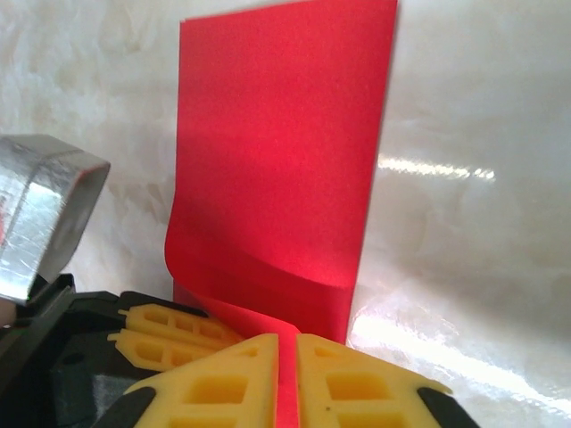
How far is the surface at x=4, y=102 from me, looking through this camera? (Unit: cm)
About 25.4 cm
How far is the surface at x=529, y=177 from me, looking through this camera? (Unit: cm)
About 9.2 cm
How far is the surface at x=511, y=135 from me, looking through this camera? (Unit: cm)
About 9.3 cm
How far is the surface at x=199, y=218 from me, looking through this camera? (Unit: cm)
About 16.1 cm
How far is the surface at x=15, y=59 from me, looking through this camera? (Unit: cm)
About 23.4 cm
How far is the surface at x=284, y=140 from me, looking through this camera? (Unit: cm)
About 13.1 cm
